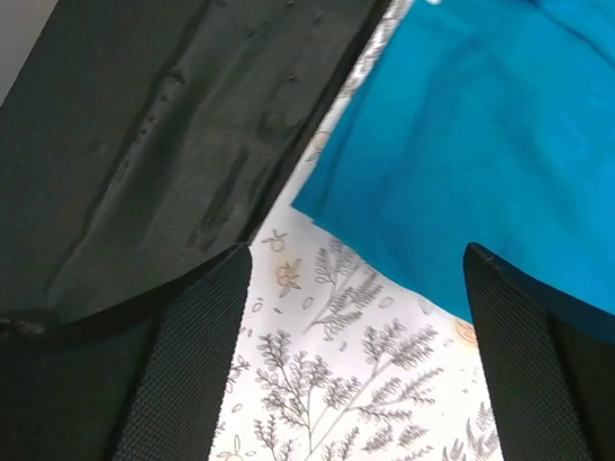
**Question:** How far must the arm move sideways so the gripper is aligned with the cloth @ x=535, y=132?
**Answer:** The lateral shift required before the jaws line up with the cloth @ x=535, y=132 is 82 mm to the right.

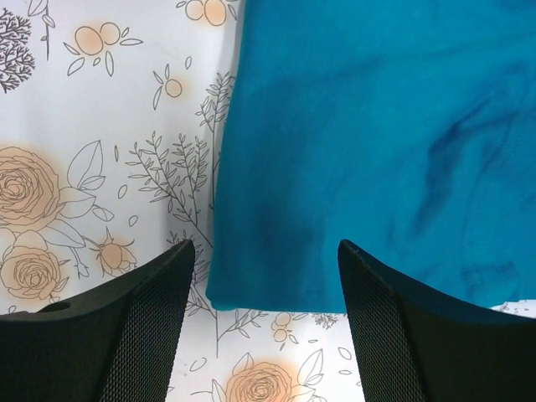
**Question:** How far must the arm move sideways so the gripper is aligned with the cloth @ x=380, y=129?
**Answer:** The lateral shift required before the jaws line up with the cloth @ x=380, y=129 is 59 mm to the right.

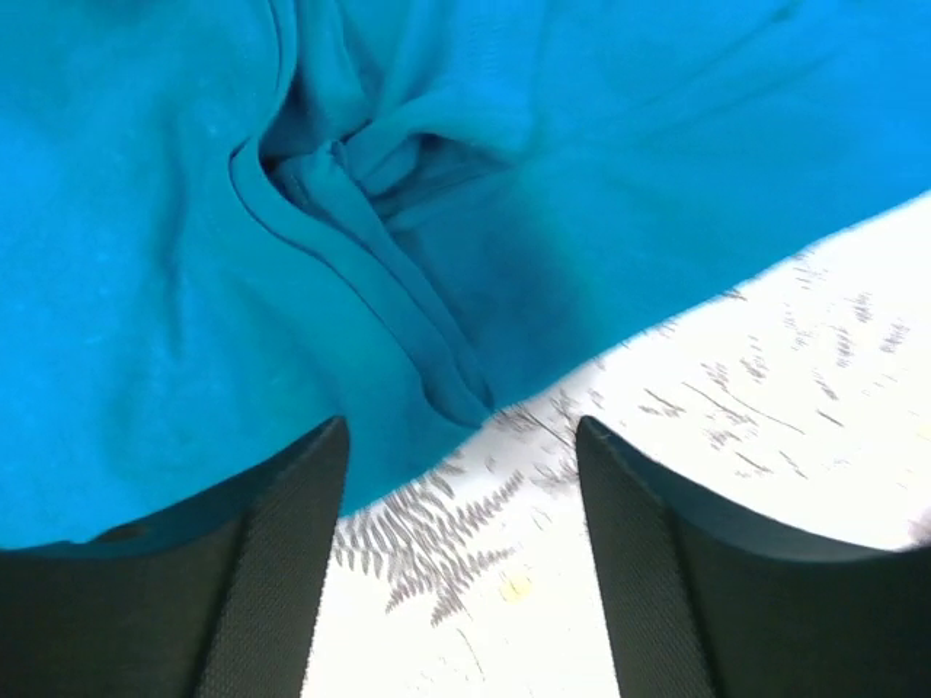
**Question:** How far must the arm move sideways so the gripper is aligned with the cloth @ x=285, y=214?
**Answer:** The lateral shift required before the jaws line up with the cloth @ x=285, y=214 is 56 mm to the left.

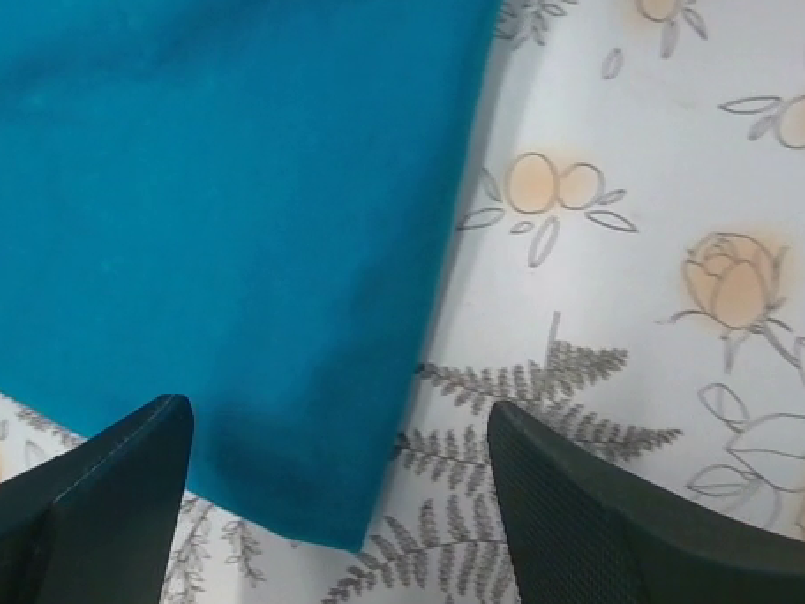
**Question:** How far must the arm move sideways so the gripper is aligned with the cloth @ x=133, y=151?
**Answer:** The lateral shift required before the jaws line up with the cloth @ x=133, y=151 is 48 mm to the left.

